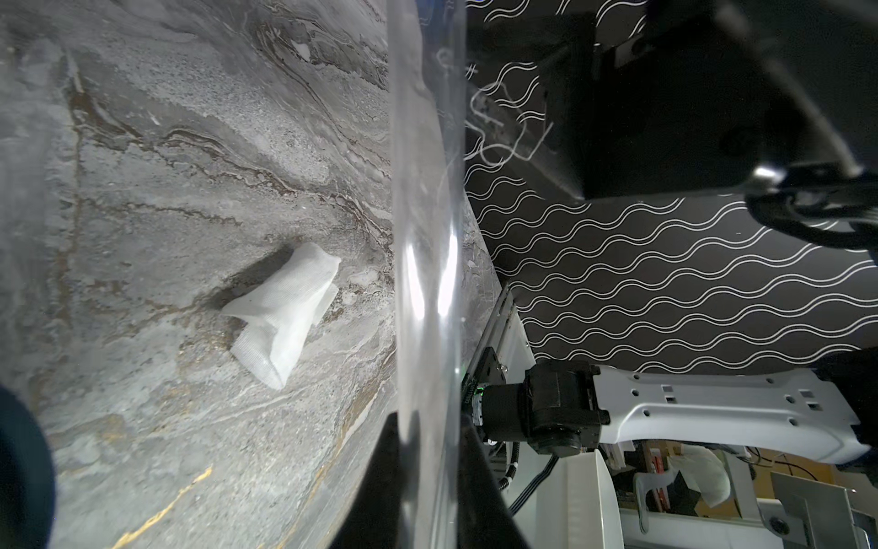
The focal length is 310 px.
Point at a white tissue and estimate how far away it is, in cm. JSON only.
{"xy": [288, 304], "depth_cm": 21.9}
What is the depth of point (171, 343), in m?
0.160
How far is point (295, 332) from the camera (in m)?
0.220
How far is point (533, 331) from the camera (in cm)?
67.0
